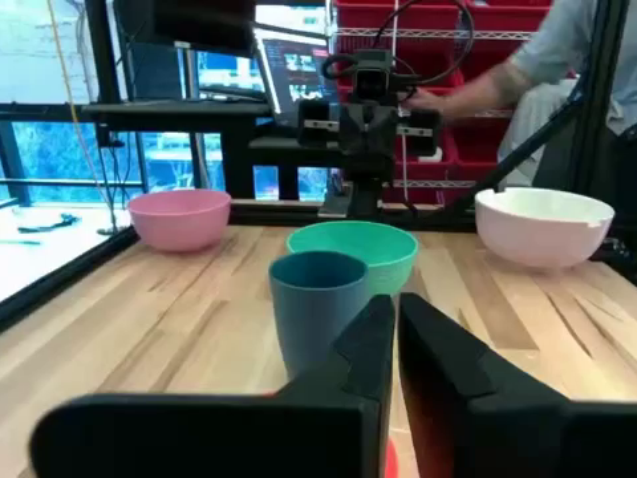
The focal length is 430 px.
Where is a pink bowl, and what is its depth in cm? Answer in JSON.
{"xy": [181, 218], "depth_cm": 57.8}
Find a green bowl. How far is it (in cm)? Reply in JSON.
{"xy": [384, 246], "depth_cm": 48.0}
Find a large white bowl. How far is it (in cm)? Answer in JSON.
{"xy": [543, 226], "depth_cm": 53.7}
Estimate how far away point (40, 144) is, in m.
3.163
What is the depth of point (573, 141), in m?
0.710
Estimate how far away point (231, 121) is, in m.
1.064
